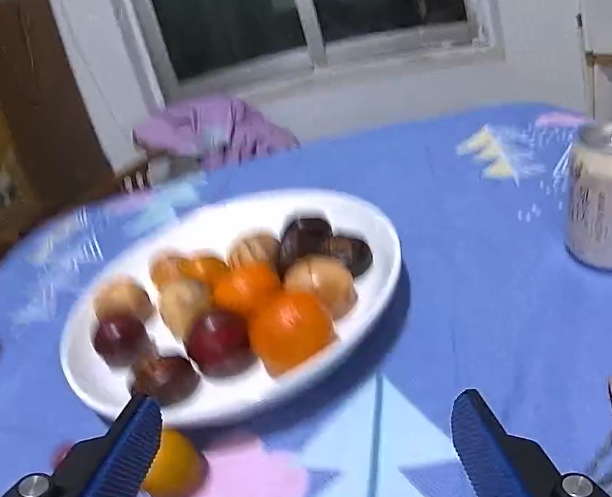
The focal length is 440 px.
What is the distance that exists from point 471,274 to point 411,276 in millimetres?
44

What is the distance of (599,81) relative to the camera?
44.76 inches

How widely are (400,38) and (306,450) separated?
4.516 ft

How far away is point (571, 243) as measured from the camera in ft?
0.902

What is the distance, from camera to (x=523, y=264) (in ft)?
0.944

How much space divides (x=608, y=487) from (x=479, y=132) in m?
0.447

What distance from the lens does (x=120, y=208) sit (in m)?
0.609

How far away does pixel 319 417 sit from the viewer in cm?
22.5

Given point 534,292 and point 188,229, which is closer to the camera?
point 534,292

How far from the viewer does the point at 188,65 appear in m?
1.444

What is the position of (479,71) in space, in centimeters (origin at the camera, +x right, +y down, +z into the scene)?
(53.3, -55.7, 122.1)

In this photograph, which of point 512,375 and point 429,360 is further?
point 429,360

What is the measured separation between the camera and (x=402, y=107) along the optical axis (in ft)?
4.298

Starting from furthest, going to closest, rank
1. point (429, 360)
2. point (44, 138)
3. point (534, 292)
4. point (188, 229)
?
point (44, 138)
point (188, 229)
point (534, 292)
point (429, 360)

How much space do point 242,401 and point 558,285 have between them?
0.704 ft

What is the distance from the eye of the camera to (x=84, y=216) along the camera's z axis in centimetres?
63.3

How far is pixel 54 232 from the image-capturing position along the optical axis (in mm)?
617

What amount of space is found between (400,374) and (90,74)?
1488 mm

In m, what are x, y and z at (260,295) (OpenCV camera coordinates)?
(-0.028, 0.029, 0.273)

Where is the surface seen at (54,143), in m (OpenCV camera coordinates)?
(-0.777, -0.340, 1.191)

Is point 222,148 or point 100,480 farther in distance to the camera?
point 222,148

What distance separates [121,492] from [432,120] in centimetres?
58.8

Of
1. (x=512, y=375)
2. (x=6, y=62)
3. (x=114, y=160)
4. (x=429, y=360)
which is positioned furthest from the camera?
(x=114, y=160)
